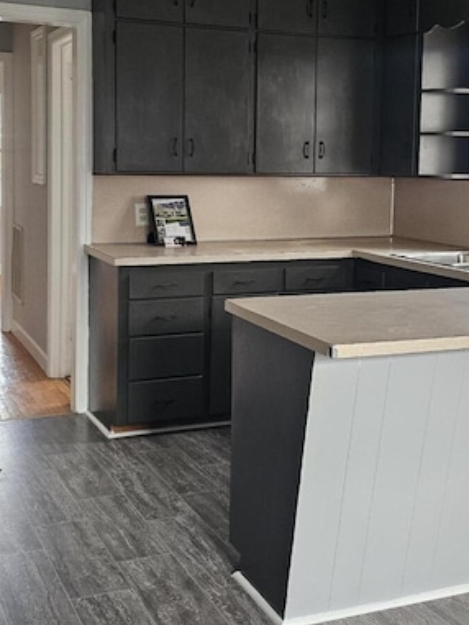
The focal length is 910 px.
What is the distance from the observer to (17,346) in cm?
660

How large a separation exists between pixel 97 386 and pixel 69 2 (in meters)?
2.02

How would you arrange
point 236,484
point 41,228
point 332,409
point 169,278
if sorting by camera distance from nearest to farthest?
point 332,409 → point 236,484 → point 169,278 → point 41,228

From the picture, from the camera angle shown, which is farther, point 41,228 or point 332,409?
point 41,228

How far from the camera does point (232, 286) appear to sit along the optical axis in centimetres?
461

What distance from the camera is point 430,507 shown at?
282 centimetres

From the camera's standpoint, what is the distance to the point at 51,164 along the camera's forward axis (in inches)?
211

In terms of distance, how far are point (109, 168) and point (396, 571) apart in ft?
8.56

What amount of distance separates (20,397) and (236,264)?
157 centimetres

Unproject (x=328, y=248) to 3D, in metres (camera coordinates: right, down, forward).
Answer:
(0.51, -0.35, 4.86)

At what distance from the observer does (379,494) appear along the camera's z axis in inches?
108

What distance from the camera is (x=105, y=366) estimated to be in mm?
4772

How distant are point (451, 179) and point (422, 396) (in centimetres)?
264

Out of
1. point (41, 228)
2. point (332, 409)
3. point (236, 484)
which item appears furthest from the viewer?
point (41, 228)

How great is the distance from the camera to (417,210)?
214 inches

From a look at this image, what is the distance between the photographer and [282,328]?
2634 mm

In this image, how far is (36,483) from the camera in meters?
3.98

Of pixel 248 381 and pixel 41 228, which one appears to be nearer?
pixel 248 381

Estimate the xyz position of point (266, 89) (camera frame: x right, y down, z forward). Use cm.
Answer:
(17, -122, 490)

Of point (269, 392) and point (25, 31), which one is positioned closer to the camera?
point (269, 392)

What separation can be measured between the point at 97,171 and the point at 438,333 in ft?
8.53

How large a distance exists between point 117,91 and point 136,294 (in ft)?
3.46

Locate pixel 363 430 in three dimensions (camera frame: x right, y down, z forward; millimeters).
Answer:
(369, 333, 2634)
